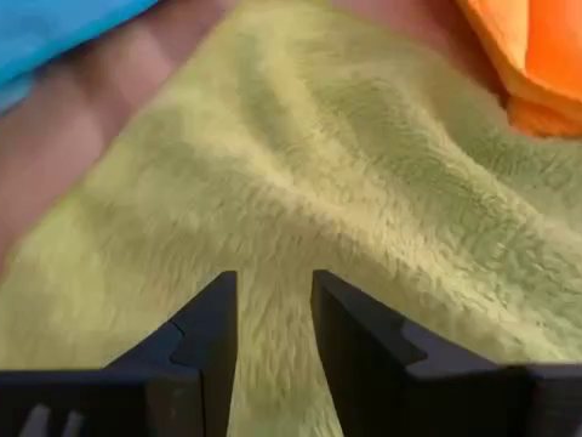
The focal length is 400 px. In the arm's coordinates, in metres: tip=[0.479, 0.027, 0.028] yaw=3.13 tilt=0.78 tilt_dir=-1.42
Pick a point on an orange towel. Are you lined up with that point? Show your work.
Orange towel: pixel (552, 40)
Spot straight below the gripper: (282, 308)
Error right in the image: about 0.113 m
Error up in the image: about 0.103 m
Image right, in the arm's axes = (cos(yaw), sin(yaw)) = (cos(3.13), sin(3.13)) = (-1.000, 0.012)
Image up, in the arm's axes = (-sin(yaw), cos(yaw)) = (-0.012, -1.000)
Move = error right * image right + error up * image up = 0.113 * (-1.000, 0.012) + 0.103 * (-0.012, -1.000) = (-0.114, -0.102) m
Target = tip + move = (0.479, 0.027) + (-0.114, -0.102) = (0.365, -0.075) m
Distance to move = sqrt((-0.114)^2 + (-0.102)^2) = 0.153 m
Lined up (within 0.02 m)? 0.153 >= 0.02, so no
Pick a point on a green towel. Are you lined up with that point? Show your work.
Green towel: pixel (320, 153)
Spot straight below the gripper: (282, 308)
Error right in the image: about 0.017 m
Error up in the image: about 0.061 m
Image right, in the arm's axes = (cos(yaw), sin(yaw)) = (cos(3.13), sin(3.13)) = (-1.000, 0.012)
Image up, in the arm's axes = (-sin(yaw), cos(yaw)) = (-0.012, -1.000)
Move = error right * image right + error up * image up = 0.017 * (-1.000, 0.012) + 0.061 * (-0.012, -1.000) = (-0.018, -0.061) m
Target = tip + move = (0.479, 0.027) + (-0.018, -0.061) = (0.461, -0.034) m
Distance to move = sqrt((-0.018)^2 + (-0.061)^2) = 0.064 m
Lined up (within 0.02 m)? 0.064 >= 0.02, so no
